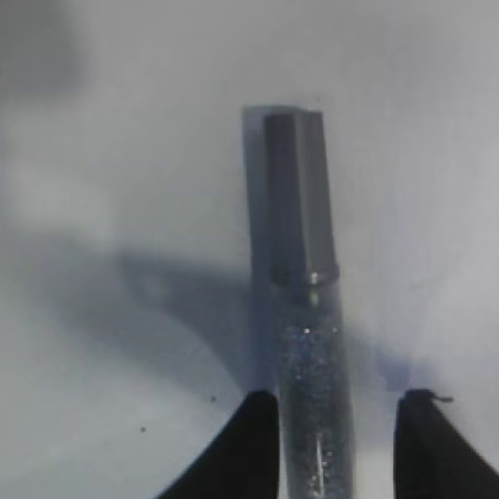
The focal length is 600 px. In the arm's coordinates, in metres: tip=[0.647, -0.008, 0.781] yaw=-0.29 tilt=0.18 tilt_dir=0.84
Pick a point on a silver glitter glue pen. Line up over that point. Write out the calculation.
Silver glitter glue pen: at (309, 370)
Spot straight below the gripper: (336, 423)
Gap right in the image ≈ -0.006 m
Gap up in the image ≈ 0.012 m
Image right, in the arm's axes = (cos(yaw), sin(yaw)) = (cos(-0.29), sin(-0.29)) = (0.958, -0.286)
Image up, in the arm's axes = (-sin(yaw), cos(yaw)) = (0.286, 0.958)
Move = gap right * image right + gap up * image up = -0.006 * (0.958, -0.286) + 0.012 * (0.286, 0.958) = (-0.002, 0.013) m
Target = tip + move = (0.647, -0.008) + (-0.002, 0.013) = (0.645, 0.005) m
Distance to move = sqrt((-0.002)^2 + 0.013^2) = 0.013 m
Lined up before the move (within 0.02 m)? 0.013 < 0.02, so yes
